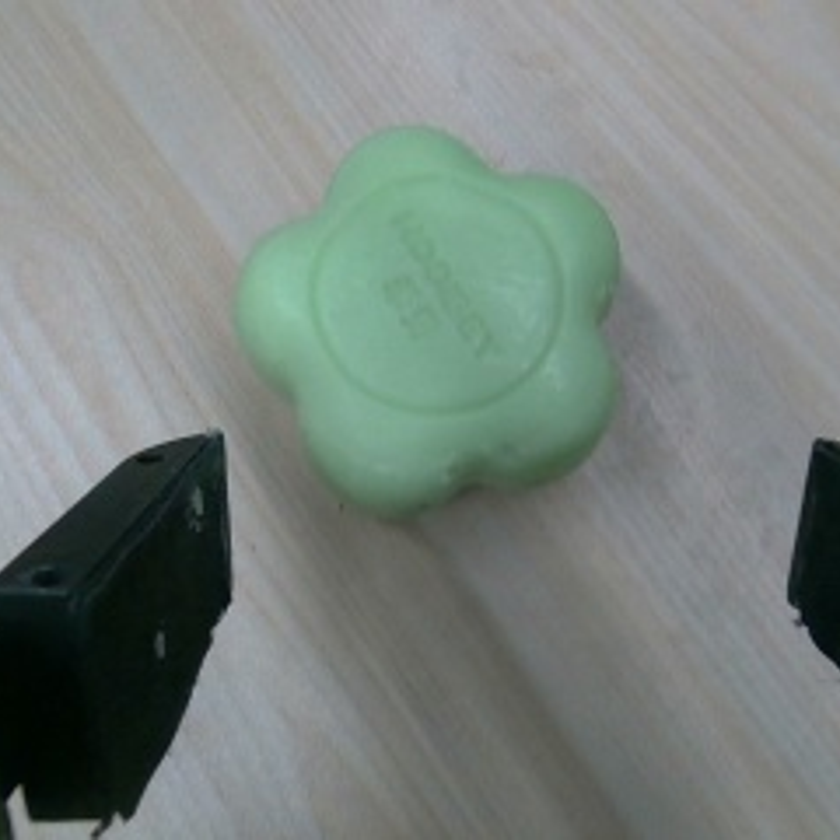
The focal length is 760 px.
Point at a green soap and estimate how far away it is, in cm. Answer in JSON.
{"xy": [425, 295], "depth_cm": 11.8}
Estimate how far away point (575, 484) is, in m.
0.148
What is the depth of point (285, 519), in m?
0.145
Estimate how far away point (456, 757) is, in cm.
13.8
